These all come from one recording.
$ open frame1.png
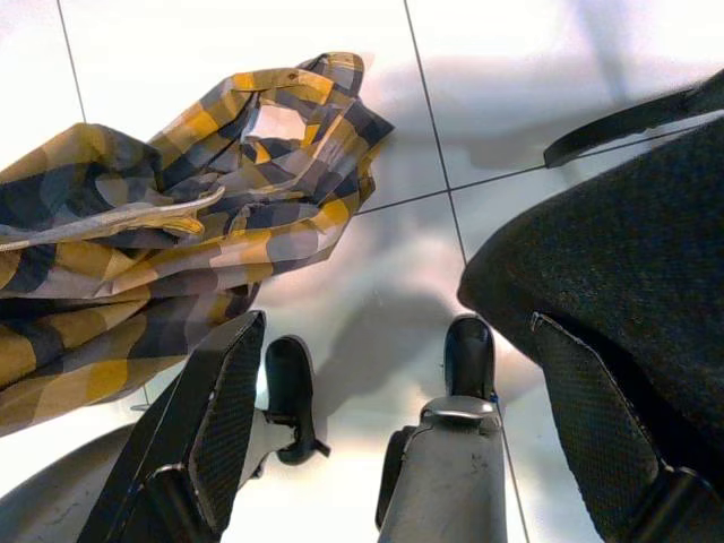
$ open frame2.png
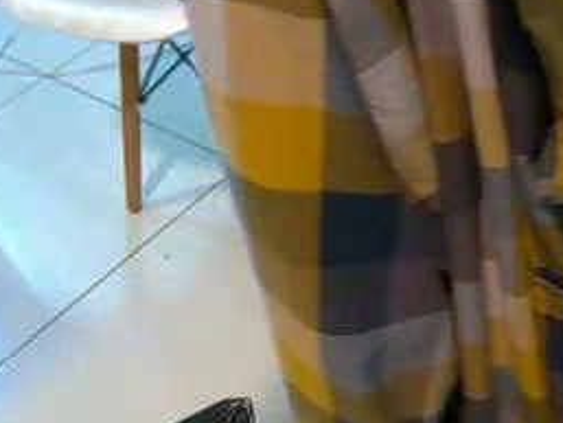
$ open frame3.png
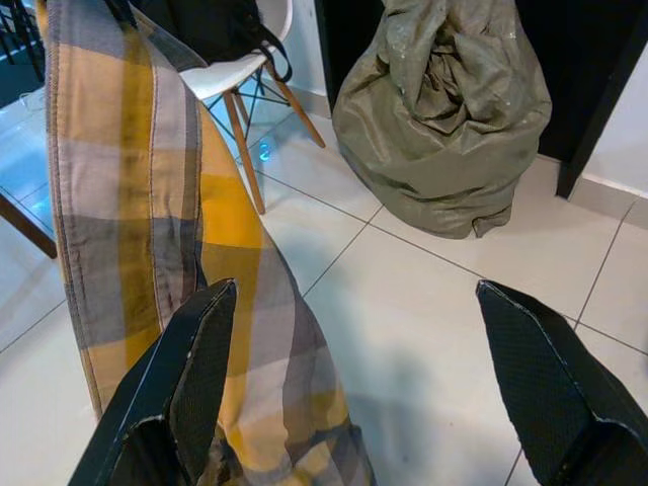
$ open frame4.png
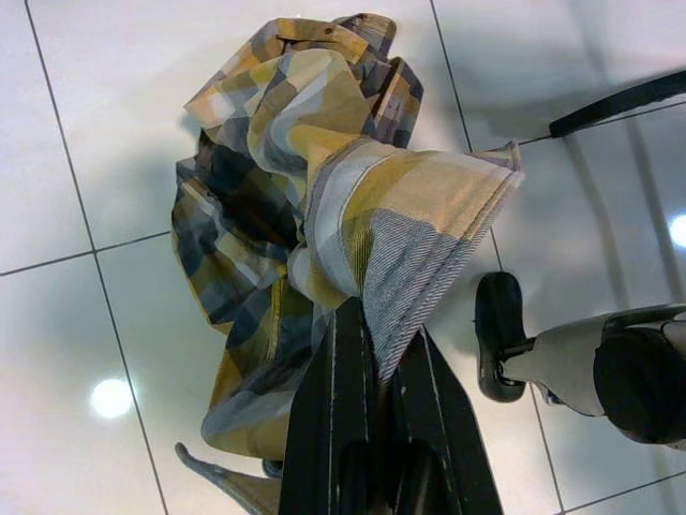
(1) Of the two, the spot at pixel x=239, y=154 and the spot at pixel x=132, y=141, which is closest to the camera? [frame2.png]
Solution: the spot at pixel x=239, y=154
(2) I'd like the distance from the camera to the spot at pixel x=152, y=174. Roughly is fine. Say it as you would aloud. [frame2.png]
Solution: one thousand five hundred sixty-seven millimetres
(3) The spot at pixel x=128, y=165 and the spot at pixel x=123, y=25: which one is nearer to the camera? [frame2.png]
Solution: the spot at pixel x=123, y=25
